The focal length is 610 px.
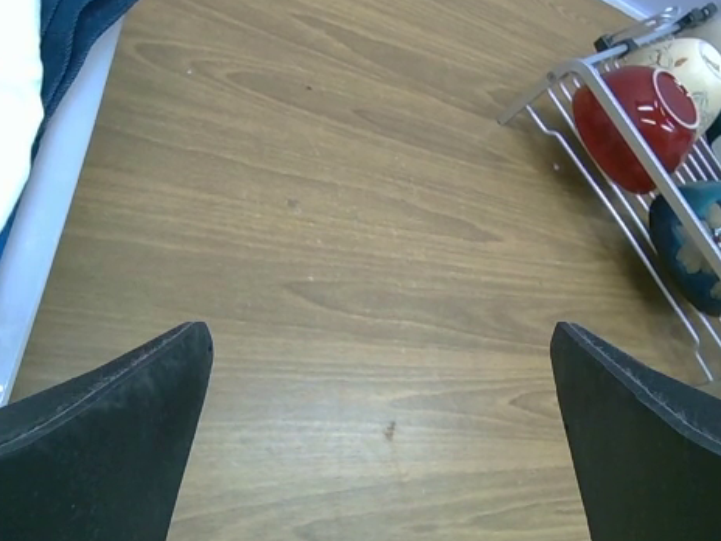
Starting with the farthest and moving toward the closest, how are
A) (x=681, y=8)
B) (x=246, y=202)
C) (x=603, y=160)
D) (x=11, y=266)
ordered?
(x=681, y=8)
(x=603, y=160)
(x=246, y=202)
(x=11, y=266)

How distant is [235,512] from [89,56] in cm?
21.8

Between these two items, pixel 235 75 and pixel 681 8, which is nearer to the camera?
pixel 235 75

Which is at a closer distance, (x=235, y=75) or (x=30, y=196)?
(x=30, y=196)

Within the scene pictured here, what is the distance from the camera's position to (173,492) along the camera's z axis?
5.21 inches

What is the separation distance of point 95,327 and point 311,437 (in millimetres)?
126

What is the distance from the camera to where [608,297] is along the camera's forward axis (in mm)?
515

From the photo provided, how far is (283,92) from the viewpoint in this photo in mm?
425

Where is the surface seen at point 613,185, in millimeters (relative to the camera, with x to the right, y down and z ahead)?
(220, -74, 513)

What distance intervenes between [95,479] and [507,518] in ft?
1.10

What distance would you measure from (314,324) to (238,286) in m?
0.05

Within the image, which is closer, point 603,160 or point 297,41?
point 297,41

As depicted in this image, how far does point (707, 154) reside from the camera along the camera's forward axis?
614 millimetres

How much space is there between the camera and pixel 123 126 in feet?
1.17

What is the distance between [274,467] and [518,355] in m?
0.20

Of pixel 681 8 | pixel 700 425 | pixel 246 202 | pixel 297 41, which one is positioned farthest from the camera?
pixel 681 8

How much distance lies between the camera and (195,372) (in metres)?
0.14

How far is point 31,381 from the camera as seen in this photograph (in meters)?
0.29

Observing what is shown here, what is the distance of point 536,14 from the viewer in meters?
0.64

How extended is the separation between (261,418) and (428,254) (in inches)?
6.68

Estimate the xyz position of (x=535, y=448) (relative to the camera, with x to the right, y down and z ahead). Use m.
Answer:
(0.121, 0.123, 0.414)

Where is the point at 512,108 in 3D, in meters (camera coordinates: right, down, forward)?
(0.133, -0.142, 0.521)

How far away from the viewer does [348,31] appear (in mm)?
481
